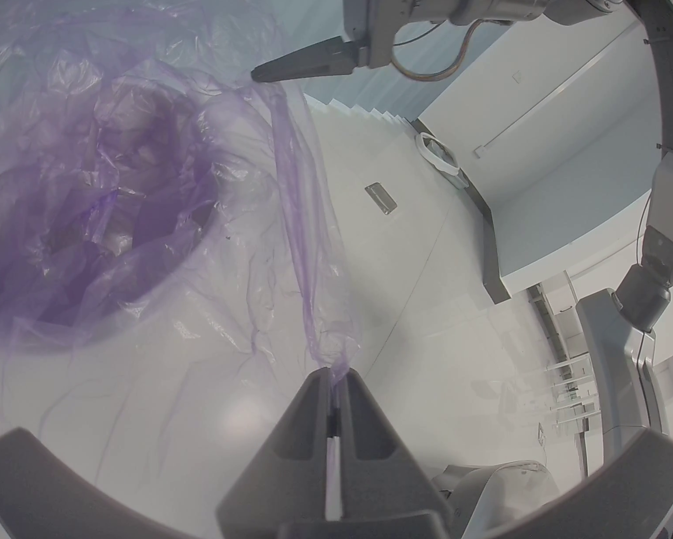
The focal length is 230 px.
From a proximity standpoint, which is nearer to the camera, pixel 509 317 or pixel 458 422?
pixel 458 422

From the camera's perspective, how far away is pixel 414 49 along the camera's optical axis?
714 mm

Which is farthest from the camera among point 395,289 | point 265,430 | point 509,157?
point 509,157

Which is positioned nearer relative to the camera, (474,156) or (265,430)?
(265,430)

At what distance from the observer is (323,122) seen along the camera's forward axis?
0.746m

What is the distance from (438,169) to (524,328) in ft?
3.744

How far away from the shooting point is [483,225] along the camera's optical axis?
1528mm

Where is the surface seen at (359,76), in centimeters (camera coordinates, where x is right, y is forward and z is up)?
(9.9, 73.4, 77.4)

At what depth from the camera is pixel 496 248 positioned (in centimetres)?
116.3

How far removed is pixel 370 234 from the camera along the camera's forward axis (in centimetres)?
62.2

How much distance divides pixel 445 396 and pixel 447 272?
0.448m

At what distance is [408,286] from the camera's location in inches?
24.63

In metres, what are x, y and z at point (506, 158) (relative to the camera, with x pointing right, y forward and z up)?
(1.318, 1.383, 0.827)

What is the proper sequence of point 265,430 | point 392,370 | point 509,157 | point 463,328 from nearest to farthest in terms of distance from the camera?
point 265,430, point 392,370, point 463,328, point 509,157

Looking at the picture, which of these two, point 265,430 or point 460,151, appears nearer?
point 265,430

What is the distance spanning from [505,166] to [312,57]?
197.5 centimetres

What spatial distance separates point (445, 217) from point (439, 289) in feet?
1.652

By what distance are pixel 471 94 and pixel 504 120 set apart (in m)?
0.318

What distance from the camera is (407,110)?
1.342 meters

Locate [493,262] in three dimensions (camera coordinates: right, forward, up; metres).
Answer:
(0.833, 1.076, 0.025)

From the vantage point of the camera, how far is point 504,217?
137.5 cm

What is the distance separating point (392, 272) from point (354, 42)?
543 mm

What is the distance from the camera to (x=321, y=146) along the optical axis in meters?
0.676
